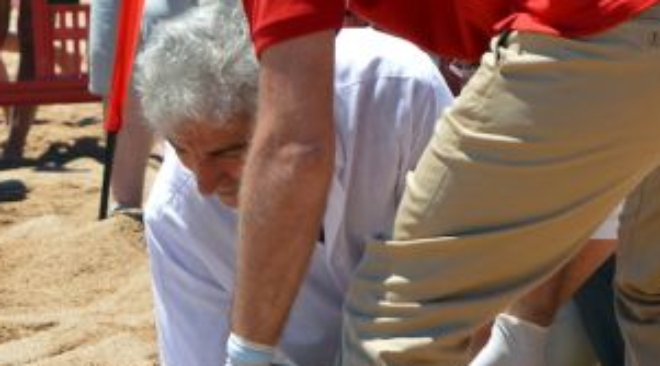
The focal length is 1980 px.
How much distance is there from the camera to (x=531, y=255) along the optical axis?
2.38m

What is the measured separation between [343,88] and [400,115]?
99 mm

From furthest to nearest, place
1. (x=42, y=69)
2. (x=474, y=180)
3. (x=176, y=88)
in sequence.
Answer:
1. (x=42, y=69)
2. (x=176, y=88)
3. (x=474, y=180)

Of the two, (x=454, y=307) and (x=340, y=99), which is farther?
(x=340, y=99)

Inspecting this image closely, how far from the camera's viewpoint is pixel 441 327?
2355mm

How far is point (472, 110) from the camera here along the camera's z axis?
2.35 meters

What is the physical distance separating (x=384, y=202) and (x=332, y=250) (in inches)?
4.5

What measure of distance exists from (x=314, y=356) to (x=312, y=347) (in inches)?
0.7

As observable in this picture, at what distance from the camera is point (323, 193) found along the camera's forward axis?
96.6 inches

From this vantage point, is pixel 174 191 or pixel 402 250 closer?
pixel 402 250

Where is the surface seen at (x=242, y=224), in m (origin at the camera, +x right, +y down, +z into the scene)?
(-0.11, 0.05, 2.47)

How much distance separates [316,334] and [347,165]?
33 centimetres

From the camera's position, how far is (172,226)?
10.3 feet

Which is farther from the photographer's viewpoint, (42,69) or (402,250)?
(42,69)

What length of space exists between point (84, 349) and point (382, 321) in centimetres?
224

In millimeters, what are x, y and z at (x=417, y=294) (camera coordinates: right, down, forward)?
(104, 133, 2352)

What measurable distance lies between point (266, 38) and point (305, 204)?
0.21 metres

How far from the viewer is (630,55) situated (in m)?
2.28

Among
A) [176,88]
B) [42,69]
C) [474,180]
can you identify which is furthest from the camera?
[42,69]

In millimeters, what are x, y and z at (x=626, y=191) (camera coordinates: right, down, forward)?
(357, 11, 2390)

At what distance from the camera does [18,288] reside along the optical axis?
529 centimetres

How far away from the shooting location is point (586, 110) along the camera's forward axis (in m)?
2.29

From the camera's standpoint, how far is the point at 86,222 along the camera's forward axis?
6.01 meters
